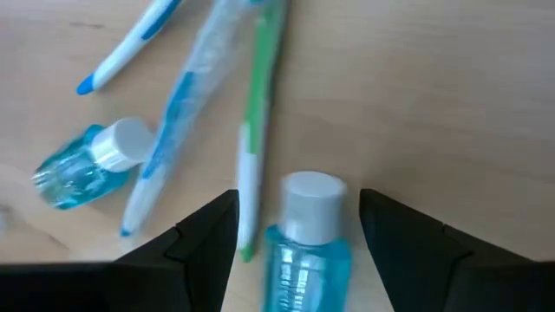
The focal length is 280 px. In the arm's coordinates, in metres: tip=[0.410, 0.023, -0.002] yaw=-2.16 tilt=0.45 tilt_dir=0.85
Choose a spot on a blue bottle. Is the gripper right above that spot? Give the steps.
Blue bottle: pixel (305, 251)
Spot straight below the gripper: (303, 201)
Offset right in the picture ≈ 0.006 m
Offset up in the picture ≈ -0.014 m
Picture right, in the arm's axes = (cos(yaw), sin(yaw)) = (cos(-2.16), sin(-2.16)) = (-0.556, -0.831)
Picture up, in the arm's axes = (-sin(yaw), cos(yaw)) = (0.831, -0.556)
Move = offset right × picture right + offset up × picture up = 0.006 × (-0.556, -0.831) + (-0.014) × (0.831, -0.556) = (-0.015, 0.003) m
Goal = tip + move = (0.410, 0.023) + (-0.015, 0.003) = (0.395, 0.026) m
Distance to move = √((-0.015)² + 0.003²) = 0.015 m
Lined up (within 0.02 m)? 0.015 < 0.02, so yes
